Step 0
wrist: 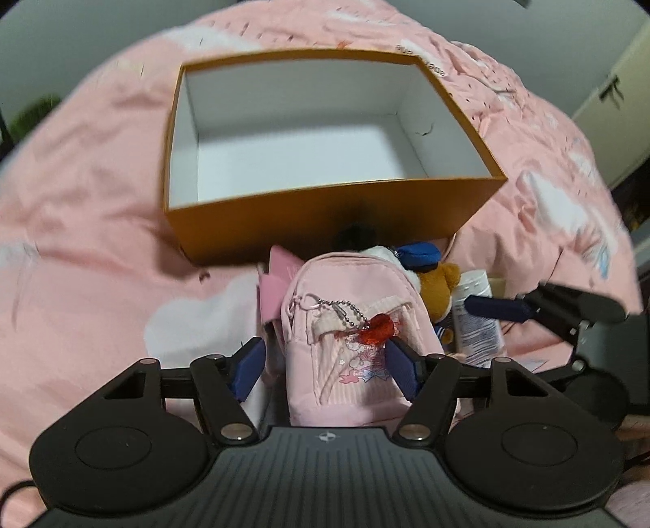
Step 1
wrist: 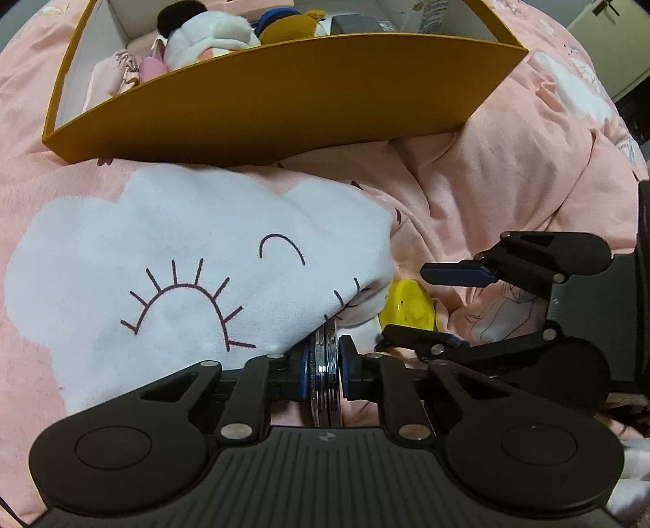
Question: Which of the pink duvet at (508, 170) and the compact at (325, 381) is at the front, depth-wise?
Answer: The compact

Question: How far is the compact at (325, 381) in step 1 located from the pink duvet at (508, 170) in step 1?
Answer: 9.1in

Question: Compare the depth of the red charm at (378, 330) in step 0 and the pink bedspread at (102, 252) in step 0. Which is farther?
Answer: The pink bedspread

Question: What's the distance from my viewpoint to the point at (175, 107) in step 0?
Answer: 9.4in

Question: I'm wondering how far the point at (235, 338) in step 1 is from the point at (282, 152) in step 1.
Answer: 5.7in

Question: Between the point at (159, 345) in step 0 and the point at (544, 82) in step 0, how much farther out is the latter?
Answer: 49.1in

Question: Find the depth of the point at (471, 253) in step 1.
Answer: 10.5in

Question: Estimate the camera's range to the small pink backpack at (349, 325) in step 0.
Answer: 6.0in

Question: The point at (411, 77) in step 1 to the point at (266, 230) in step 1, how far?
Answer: 4.9in

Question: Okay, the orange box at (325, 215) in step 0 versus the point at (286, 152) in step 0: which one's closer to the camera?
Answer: The orange box at (325, 215) in step 0

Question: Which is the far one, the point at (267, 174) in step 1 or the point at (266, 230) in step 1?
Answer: The point at (267, 174) in step 1

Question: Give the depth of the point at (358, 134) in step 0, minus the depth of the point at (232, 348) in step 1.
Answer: 10.6in

